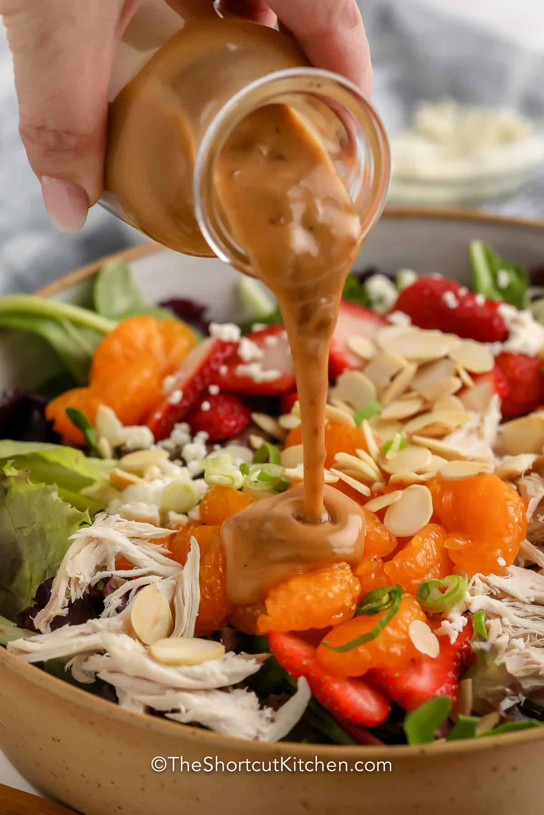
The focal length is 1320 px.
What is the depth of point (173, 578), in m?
0.35
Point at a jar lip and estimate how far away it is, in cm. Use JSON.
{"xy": [225, 119], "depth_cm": 29.4}
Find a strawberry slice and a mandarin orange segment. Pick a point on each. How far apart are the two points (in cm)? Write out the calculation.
Strawberry slice: pixel (328, 684), depth ≈ 32.1 cm
Mandarin orange segment: pixel (376, 648), depth ≈ 32.2 cm
Difference across the image ≈ 1.4 cm
Depth difference = 32.2 - 32.1 = 0.1 cm
Total distance = √(difference across the image² + depth difference²) = √(1.4² + 0.1²) = 1.4 cm
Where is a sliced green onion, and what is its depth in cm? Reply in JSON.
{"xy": [378, 625], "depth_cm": 32.2}
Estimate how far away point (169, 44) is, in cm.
32.0
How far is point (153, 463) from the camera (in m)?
0.42
